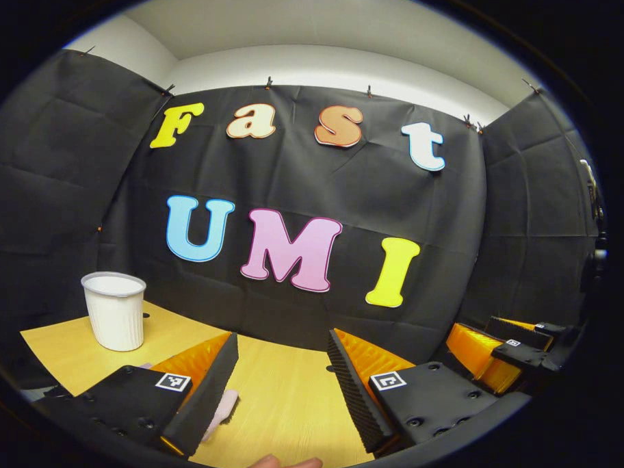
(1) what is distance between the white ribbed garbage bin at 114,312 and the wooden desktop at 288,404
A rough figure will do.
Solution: About 60cm.
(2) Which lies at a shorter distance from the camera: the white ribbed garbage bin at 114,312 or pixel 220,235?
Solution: The white ribbed garbage bin at 114,312.
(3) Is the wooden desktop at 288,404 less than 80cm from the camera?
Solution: Yes.
